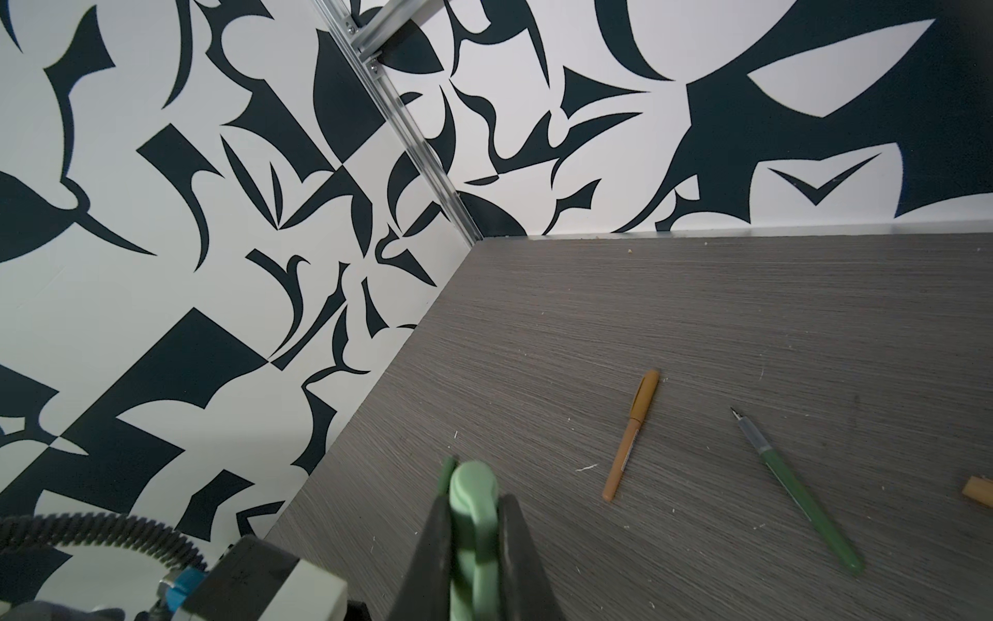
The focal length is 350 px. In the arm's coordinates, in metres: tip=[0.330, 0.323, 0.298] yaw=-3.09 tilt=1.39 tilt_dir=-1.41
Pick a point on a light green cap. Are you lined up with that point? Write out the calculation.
Light green cap: at (473, 486)
Going straight down, the gripper lands at: (470, 512)
Error right in the picture: about 0.008 m
Error up in the picture: about 0.000 m
Picture right, in the arm's axes = (cos(yaw), sin(yaw)) = (cos(-3.09), sin(-3.09)) = (-0.999, -0.052)
Picture up, in the arm's axes = (-sin(yaw), cos(yaw)) = (0.052, -0.999)
Move = error right * picture right + error up * picture up = 0.008 * (-0.999, -0.052) + 0.000 * (0.052, -0.999) = (-0.008, 0.000) m
Target = tip + move = (0.330, 0.323) + (-0.008, 0.000) = (0.322, 0.323) m
Length of the move = sqrt((-0.008)^2 + 0.000^2) = 0.008 m
Lined up (within 0.02 m)? 0.008 < 0.02, so yes
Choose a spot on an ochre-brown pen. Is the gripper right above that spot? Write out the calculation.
Ochre-brown pen: at (631, 435)
Going straight down, the gripper lands at: (470, 512)
Error right in the picture: about 0.029 m
Error up in the picture: about 0.160 m
Picture right, in the arm's axes = (cos(yaw), sin(yaw)) = (cos(-3.09), sin(-3.09)) = (-0.999, -0.052)
Picture up, in the arm's axes = (-sin(yaw), cos(yaw)) = (0.052, -0.999)
Move = error right * picture right + error up * picture up = 0.029 * (-0.999, -0.052) + 0.160 * (0.052, -0.999) = (-0.021, -0.161) m
Target = tip + move = (0.330, 0.323) + (-0.021, -0.161) = (0.309, 0.162) m
Length of the move = sqrt((-0.021)^2 + (-0.161)^2) = 0.162 m
Lined up (within 0.02 m)? 0.162 >= 0.02, so no
